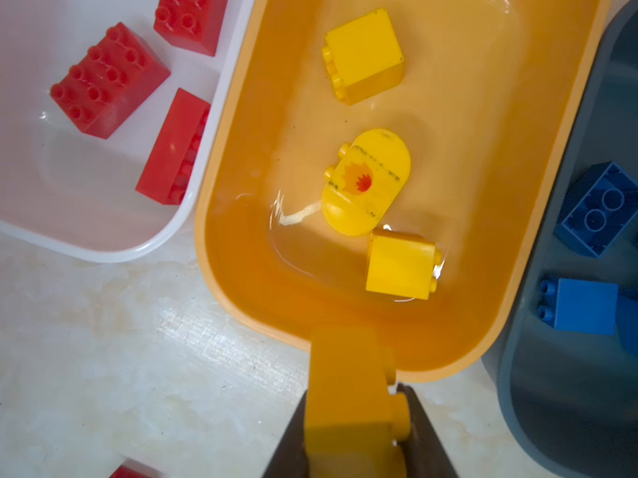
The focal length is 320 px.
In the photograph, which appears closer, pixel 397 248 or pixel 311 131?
pixel 397 248

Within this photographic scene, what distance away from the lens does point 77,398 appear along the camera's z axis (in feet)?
0.84

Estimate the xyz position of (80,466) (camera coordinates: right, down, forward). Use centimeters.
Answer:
(-17.1, 15.5, 26.0)

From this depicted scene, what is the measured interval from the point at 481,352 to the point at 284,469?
0.403 ft

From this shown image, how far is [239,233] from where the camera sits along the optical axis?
199mm

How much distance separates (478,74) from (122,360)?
0.31 m

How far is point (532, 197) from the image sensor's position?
0.481 feet

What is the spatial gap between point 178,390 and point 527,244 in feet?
0.81

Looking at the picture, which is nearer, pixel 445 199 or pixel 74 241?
pixel 74 241

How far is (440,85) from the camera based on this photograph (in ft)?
0.67

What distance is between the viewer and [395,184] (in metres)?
0.18

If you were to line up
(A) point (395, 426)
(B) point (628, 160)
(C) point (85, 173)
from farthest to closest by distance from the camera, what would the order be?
(C) point (85, 173) > (B) point (628, 160) > (A) point (395, 426)

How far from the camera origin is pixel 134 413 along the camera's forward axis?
252 millimetres

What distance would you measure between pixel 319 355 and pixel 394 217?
0.474ft

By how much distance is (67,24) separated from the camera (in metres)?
0.23

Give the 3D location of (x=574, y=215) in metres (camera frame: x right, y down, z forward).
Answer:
(0.165, -0.014, 0.184)

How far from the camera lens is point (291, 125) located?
0.22 metres

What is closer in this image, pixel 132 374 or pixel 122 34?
pixel 122 34

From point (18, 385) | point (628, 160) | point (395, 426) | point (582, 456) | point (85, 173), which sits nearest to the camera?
point (395, 426)

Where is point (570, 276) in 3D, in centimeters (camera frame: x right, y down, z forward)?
(17.6, 2.5, 20.2)

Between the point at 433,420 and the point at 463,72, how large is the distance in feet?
0.75

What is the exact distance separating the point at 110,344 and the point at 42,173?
0.396ft

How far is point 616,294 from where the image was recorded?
0.604 feet
